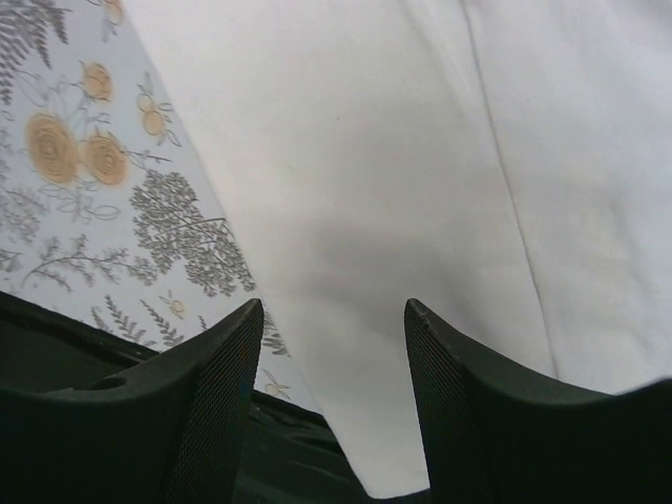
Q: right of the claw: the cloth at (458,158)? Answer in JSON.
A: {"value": true}
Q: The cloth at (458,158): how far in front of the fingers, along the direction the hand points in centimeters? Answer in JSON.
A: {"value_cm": 5.1}
